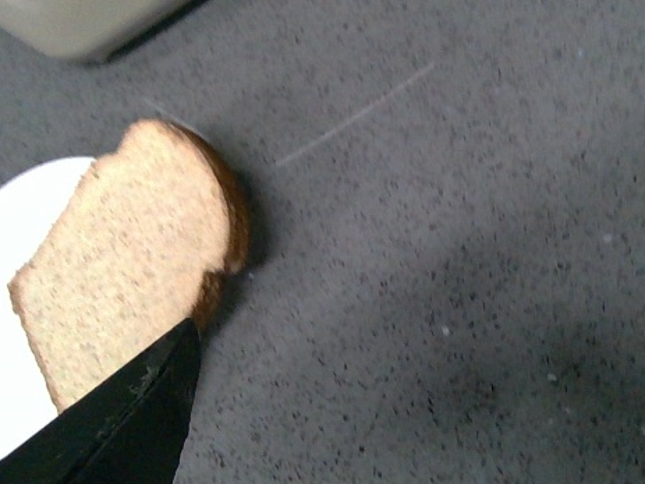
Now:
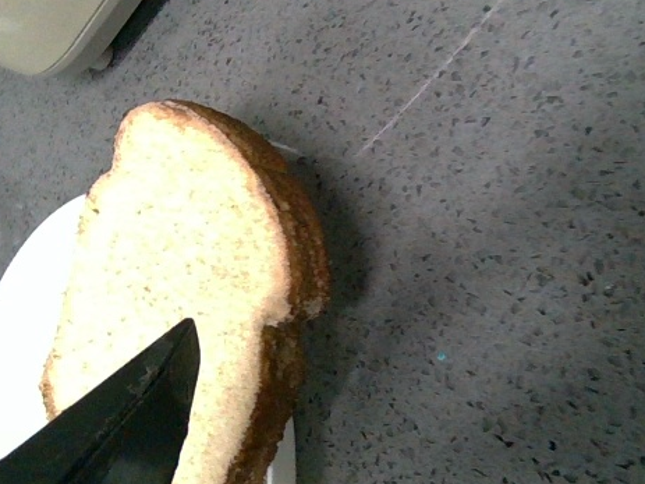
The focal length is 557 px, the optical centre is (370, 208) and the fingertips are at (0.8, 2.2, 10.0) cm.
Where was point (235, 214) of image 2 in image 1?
[200, 204]
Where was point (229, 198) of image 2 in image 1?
[198, 194]
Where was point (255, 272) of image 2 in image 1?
[206, 240]
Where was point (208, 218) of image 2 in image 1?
[181, 201]
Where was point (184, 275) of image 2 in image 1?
[156, 231]
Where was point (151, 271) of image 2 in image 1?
[130, 223]
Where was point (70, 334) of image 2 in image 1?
[49, 252]
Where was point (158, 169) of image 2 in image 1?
[151, 162]
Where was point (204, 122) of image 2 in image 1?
[192, 145]
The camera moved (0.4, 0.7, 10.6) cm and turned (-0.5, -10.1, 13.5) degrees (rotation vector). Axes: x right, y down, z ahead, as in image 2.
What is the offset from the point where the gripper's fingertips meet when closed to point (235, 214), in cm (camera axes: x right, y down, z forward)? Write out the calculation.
Match in image 1: (200, 204)
Lens distortion: small
With the camera's turn undone = (200, 204) rotated by (0.5, 10.1, -13.5) degrees = (305, 226)
Parallax in x = 305 - 235 = 70 px
Pixels from centre = 305 - 370 = -65 px
Depth = (focal length * move right - pixels from centre * move ahead) / parallax = (557 * 0.4 - (-65) * 10.6) / 70 = (222.8 - (-689)) / 70 = 911.8 / 70 = 13.0 cm
Right of the camera = (x - centre x) * depth / focal length = (235 - 370) * 13.0 / 557 = -3.2 cm
Down from the camera = (y - centre y) * depth / focal length = (214 - 208) * 13.0 / 557 = 0.1 cm
Offset = (right, down, depth) - fingertips = (-3.2, 0.1, 13.0) - (0.8, 2.2, 10.0) = (-4.0, -2.1, 3.0) cm
Is that point where the fingertips would close? no
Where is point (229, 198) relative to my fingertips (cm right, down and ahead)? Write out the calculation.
Match in image 1: (198, 194)
Lens distortion: small
With the camera's turn undone = (198, 194) rotated by (0.5, 10.1, -13.5) degrees = (301, 218)
Parallax in x = 301 - 229 = 72 px
Pixels from centre = 301 - 370 = -69 px
Depth = (focal length * move right - pixels from centre * move ahead) / parallax = (557 * 0.4 - (-69) * 10.6) / 72 = (222.8 - (-731.4)) / 72 = 954.2 / 72 = 13.3 cm
Right of the camera = (x - centre x) * depth / focal length = (229 - 370) * 13.3 / 557 = -3.4 cm
Down from the camera = (y - centre y) * depth / focal length = (198 - 208) * 13.3 / 557 = -0.2 cm
Offset = (right, down, depth) - fingertips = (-3.4, -0.2, 13.3) - (0.8, 2.2, 10.0) = (-4.2, -2.4, 3.3) cm
Is that point where the fingertips would close? no
